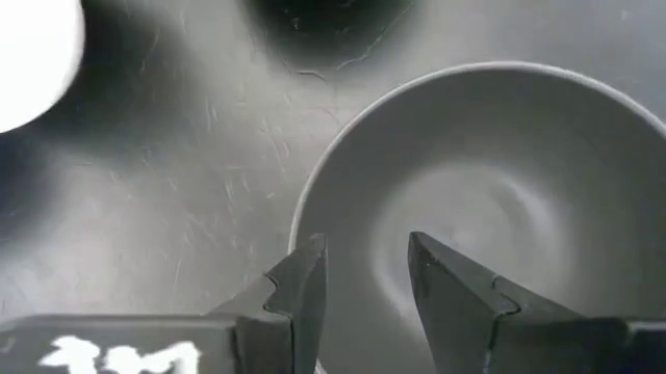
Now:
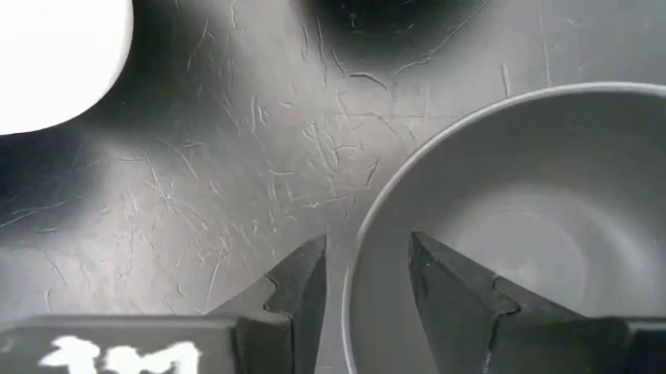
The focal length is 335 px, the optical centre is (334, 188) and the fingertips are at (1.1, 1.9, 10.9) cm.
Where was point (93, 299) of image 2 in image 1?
[52, 305]
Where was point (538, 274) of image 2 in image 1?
[472, 240]
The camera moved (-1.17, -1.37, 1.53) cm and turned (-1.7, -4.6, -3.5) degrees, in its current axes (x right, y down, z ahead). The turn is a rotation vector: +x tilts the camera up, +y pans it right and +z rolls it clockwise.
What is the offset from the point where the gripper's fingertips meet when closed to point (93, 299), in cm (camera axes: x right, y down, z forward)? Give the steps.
Same point in image 1: (52, 305)
Lens distortion: small
Corrected for the turn = (52, 305) rotated by (1.7, 4.6, 3.5) degrees = (92, 272)
Parallax in y = 272 - 299 = -27 px
Pixels from centre = 272 - 188 = 84 px
Depth = (focal length * move down - pixels from centre * move ahead) / parallax = (335 * (-1.37) - 84 * 1.53) / (-27) = (-458.95 - 128.52) / (-27) = -587.47 / (-27) = 21.8 cm
Right of the camera ~ -15.9 cm
Down from the camera ~ 7.3 cm
From the fingertips = (right, down, depth) - fingertips = (-15.9, 7.3, 21.8) - (1.1, 1.9, 10.9) = (-17.0, 5.4, 10.9) cm
Between the fingers? no
